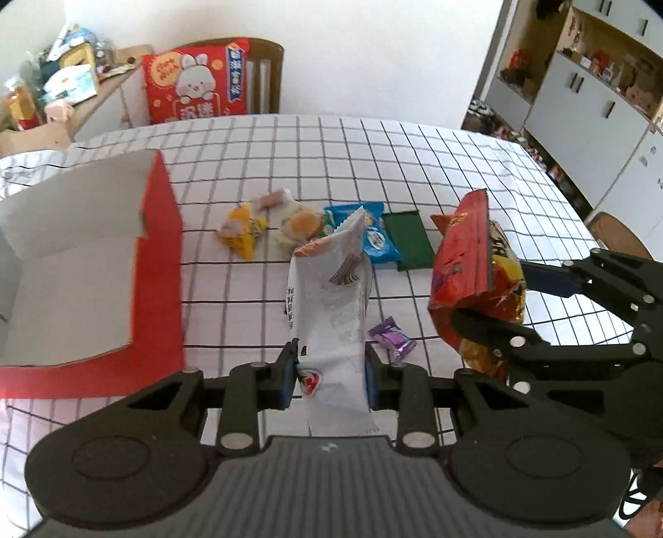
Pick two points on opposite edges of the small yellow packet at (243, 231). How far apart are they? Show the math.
Physical span ≈ 4.2 cm
Edges: (231, 248), (256, 217)
Span in pixels = √((256 - 231)² + (248 - 217)²) = 40 px
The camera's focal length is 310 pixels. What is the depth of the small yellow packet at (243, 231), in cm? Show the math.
Distance from the camera = focal length · physical span / span in pixels = 310 · 4.2 / 40 = 32.5 cm
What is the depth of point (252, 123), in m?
0.474
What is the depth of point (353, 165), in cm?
42.5
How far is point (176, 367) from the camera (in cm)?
22.0
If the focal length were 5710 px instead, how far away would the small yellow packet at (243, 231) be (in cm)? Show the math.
Distance from the camera = focal length · physical span / span in pixels = 5710 · 4.2 / 40 = 599.5 cm
